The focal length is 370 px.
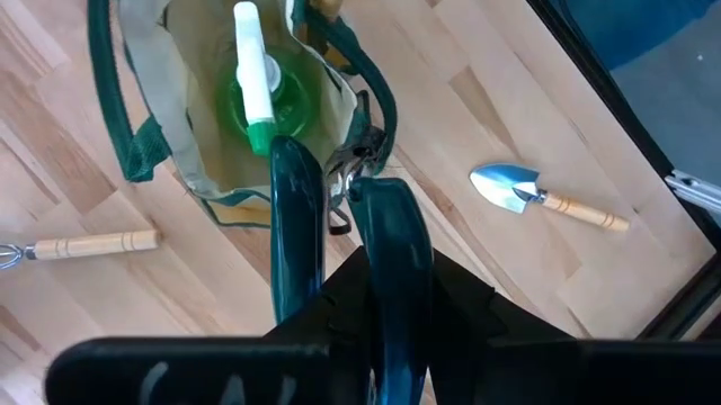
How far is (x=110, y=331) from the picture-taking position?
331mm

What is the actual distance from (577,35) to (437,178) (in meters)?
0.232

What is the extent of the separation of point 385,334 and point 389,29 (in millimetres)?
367

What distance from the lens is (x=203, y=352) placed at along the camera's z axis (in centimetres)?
3.4

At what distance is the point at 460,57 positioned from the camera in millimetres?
389

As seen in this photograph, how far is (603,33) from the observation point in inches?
16.92

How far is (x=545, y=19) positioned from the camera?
404mm

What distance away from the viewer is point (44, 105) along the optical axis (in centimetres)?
32.9

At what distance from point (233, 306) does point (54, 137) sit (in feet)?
0.738

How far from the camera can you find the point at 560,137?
0.402m

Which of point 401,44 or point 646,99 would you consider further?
point 646,99

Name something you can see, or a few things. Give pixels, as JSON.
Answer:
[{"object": "green spray bottle", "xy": [268, 101]}]

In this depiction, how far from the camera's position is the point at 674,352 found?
0.114 ft

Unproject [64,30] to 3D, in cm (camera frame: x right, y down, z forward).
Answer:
(-27.6, -16.3, 33.4)

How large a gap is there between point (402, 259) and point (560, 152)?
39.1 centimetres

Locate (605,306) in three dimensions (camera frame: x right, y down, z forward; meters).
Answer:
(0.271, 0.112, 0.403)

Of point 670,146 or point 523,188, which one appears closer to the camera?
point 523,188

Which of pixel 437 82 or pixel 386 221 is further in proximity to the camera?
pixel 437 82
